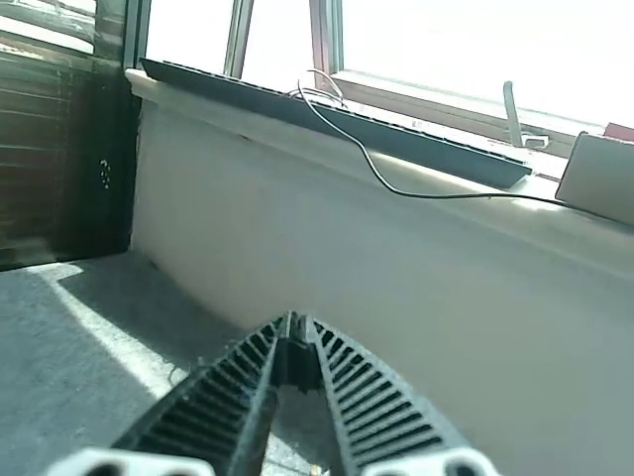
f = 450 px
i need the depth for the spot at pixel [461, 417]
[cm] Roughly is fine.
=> 43 cm
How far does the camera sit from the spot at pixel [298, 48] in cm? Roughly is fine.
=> 85 cm
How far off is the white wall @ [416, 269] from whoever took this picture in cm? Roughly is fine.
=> 43 cm
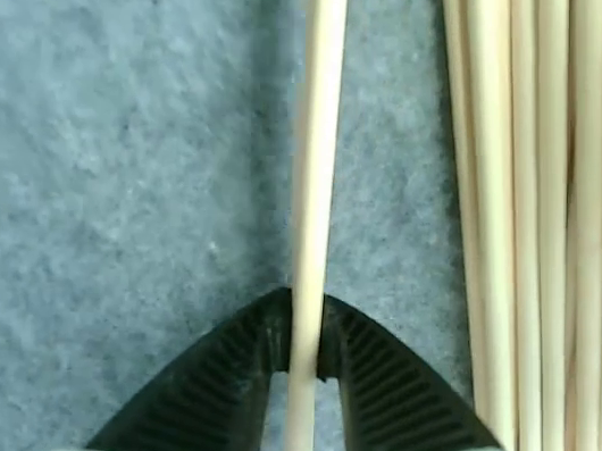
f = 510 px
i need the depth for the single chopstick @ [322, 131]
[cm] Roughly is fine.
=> 10 cm
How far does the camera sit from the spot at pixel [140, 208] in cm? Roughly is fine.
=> 12 cm
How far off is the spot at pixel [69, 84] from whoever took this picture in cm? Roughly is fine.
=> 11 cm
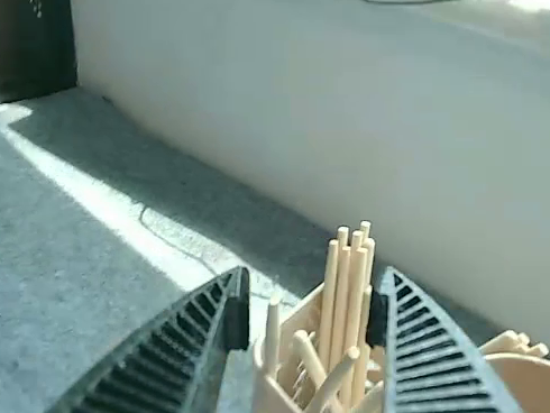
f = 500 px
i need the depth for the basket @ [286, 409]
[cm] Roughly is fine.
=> 20 cm
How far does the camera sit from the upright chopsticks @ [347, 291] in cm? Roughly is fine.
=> 23 cm
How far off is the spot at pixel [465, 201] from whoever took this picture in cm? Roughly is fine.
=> 42 cm
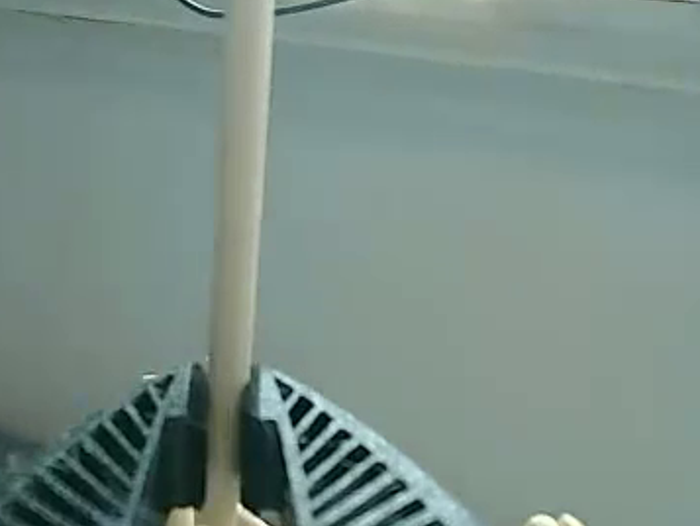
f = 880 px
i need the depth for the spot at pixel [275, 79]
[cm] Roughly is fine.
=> 38 cm
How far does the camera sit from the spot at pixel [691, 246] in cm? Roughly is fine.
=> 34 cm
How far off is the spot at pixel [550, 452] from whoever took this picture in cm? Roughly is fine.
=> 38 cm
